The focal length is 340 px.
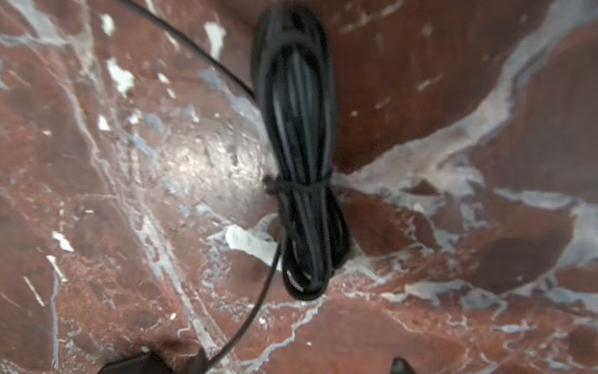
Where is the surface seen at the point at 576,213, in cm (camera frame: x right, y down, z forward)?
(7.0, 0.6, 8.7)

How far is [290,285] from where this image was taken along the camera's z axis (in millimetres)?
91

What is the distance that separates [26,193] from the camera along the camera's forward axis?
112 millimetres

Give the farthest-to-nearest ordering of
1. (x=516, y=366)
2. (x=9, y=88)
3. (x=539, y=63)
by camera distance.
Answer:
1. (x=516, y=366)
2. (x=9, y=88)
3. (x=539, y=63)

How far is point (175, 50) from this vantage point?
0.082 meters

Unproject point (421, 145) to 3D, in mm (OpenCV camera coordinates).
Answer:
(30, -10, 84)

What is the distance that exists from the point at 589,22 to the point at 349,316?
0.095 meters

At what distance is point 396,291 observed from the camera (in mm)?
108

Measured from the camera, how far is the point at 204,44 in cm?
8.1

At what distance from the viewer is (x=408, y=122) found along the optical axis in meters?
0.082

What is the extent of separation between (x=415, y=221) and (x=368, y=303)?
3.3cm

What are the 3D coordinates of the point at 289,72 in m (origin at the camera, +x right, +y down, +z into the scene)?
(-0.002, -0.021, 0.066)

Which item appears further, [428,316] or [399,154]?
[428,316]

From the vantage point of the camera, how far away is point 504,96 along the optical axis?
0.076 m

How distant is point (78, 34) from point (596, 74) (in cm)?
12.0

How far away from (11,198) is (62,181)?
0.024 m

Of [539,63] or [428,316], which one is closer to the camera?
[539,63]

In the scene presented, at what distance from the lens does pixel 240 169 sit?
0.096 metres

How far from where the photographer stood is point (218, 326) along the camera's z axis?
12.9 cm

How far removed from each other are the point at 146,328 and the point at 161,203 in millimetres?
61

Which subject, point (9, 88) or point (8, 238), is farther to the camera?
point (8, 238)

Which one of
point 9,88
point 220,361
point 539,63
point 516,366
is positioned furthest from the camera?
point 220,361

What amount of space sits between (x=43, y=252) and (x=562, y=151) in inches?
6.54
